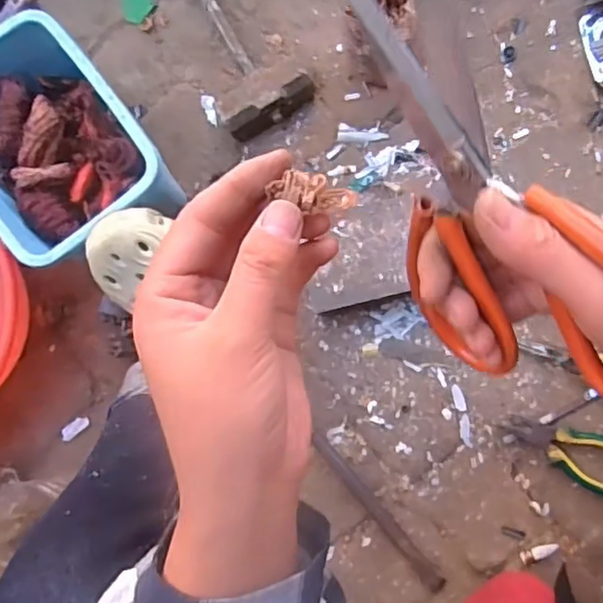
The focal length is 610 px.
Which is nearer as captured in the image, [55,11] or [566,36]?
[566,36]

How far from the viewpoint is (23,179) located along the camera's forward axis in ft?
2.467

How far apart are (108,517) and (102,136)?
1.682 feet

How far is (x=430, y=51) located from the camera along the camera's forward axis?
775mm

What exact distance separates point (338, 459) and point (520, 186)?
0.421m

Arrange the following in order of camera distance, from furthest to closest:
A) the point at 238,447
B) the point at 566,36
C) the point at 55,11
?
the point at 55,11, the point at 566,36, the point at 238,447

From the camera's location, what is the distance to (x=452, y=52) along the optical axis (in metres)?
0.775

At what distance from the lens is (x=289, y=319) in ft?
0.961

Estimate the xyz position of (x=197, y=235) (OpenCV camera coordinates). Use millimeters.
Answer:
(-40, -26, 254)

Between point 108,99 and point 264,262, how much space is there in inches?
21.56

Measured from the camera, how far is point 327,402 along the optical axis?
801mm

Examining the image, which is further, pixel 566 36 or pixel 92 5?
pixel 92 5

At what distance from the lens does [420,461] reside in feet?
2.527

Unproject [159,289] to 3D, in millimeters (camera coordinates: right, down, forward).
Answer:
(-54, -4, 252)

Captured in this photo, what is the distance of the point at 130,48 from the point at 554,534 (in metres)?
0.846

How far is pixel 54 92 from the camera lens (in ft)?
2.656

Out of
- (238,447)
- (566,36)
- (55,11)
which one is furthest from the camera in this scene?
(55,11)

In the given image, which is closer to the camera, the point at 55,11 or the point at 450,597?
the point at 450,597

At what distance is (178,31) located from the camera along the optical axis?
0.859 metres

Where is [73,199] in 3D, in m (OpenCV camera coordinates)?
(-0.261, -0.119, 0.770)

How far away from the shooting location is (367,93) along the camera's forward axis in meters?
0.801

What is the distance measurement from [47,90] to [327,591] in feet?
2.302

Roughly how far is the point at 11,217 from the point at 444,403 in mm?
560
